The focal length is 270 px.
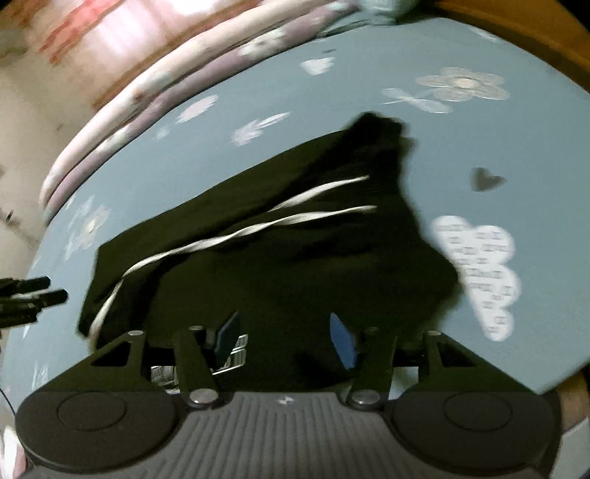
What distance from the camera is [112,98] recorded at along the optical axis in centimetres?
200.6

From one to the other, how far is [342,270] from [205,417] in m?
0.179

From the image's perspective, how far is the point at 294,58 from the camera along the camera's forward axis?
685 millimetres

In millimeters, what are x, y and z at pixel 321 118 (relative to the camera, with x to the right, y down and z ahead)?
(57, -232, 427)

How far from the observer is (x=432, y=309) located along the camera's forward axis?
7.36 inches

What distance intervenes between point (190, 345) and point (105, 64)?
2966 millimetres

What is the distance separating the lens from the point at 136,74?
6.217 ft

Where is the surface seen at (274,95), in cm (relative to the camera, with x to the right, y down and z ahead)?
(-3.2, -36.3, 55.8)

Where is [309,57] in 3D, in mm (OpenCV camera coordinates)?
(63, -563, 641)

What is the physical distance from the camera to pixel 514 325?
168 mm

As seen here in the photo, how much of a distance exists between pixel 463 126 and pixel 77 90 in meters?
3.167

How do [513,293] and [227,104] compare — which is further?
[227,104]

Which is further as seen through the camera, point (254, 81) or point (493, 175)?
point (254, 81)

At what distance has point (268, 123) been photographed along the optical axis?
48.6cm

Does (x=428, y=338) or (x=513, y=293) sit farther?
(x=513, y=293)

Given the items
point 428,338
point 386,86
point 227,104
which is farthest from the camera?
point 227,104

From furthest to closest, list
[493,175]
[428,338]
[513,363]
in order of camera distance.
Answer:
[493,175]
[513,363]
[428,338]

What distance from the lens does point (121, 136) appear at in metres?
0.932

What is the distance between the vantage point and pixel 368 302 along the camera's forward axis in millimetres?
197

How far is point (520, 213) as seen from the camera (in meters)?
0.209

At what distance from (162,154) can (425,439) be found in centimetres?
76.9

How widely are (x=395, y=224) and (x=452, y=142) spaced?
176mm

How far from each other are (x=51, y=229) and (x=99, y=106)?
190.8cm
